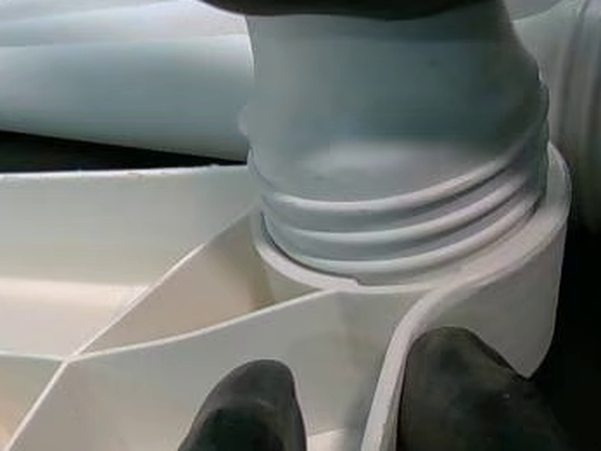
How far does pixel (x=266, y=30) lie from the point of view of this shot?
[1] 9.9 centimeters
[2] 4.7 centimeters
[1]
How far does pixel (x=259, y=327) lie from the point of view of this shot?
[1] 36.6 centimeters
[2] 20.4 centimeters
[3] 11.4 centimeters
[3]
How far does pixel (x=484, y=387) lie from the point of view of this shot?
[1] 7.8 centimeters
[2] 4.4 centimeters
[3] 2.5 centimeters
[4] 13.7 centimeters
[1]
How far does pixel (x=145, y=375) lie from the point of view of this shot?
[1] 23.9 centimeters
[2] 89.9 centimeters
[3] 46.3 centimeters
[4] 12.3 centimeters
[4]
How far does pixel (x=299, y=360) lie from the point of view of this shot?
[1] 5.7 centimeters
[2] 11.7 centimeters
[2]
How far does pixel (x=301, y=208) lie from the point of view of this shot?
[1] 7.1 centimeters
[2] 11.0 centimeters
[2]
